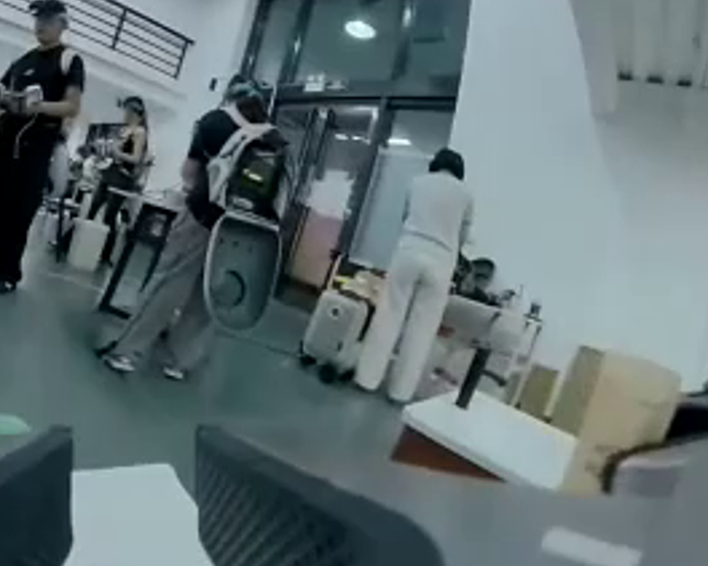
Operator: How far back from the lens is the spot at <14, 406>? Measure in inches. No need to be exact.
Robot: 37 inches
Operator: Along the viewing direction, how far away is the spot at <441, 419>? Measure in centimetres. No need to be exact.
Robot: 109 centimetres
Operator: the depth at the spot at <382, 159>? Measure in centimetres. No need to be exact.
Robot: 451 centimetres
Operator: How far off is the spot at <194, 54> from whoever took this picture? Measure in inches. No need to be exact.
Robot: 231 inches
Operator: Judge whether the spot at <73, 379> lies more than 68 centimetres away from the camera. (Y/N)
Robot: Y
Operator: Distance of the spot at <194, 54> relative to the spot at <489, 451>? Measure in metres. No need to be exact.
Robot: 7.00 metres
